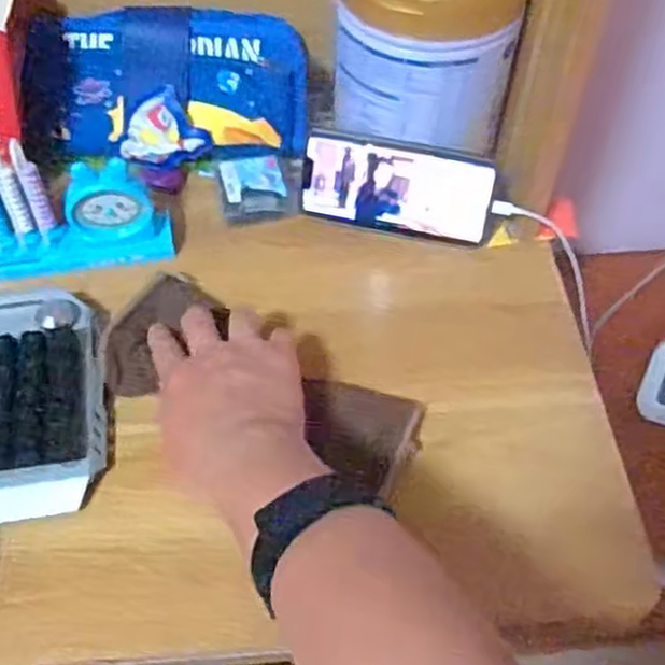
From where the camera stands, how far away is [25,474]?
0.47 m

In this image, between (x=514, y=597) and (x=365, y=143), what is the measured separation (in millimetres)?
334

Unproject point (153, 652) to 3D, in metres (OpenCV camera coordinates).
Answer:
(-0.104, 0.186, 0.460)

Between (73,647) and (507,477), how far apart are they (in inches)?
11.19

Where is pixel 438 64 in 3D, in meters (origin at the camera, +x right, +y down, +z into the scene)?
(0.072, -0.182, 0.553)

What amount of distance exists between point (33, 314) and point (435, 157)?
305mm

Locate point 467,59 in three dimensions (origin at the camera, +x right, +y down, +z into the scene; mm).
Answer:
(91, -184, 549)

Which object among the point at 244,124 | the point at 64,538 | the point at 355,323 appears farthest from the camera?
the point at 244,124

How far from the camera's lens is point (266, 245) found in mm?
610

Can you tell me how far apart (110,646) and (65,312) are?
0.713 feet

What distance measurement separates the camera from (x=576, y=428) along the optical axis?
0.52 meters

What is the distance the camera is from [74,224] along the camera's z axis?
0.59 metres

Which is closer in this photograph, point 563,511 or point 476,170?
point 563,511

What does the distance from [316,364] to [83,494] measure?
176 mm

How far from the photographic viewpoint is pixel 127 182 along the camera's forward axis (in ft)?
1.90

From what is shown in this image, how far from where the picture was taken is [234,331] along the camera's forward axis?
50.5 centimetres

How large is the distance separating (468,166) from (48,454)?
35.2cm

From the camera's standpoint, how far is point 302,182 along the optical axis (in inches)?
24.95

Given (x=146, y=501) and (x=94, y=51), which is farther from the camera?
(x=94, y=51)

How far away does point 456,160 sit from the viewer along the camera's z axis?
0.59m

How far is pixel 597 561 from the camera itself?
0.49 m

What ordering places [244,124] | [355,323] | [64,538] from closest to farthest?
[64,538] < [355,323] < [244,124]
